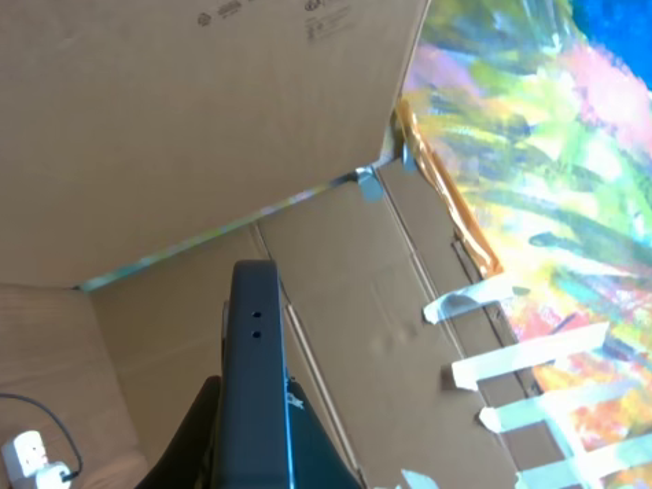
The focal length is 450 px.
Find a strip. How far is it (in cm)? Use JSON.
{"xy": [536, 352], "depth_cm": 94.3}
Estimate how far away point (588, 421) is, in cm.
91.4
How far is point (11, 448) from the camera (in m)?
0.637
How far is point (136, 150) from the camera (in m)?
0.542
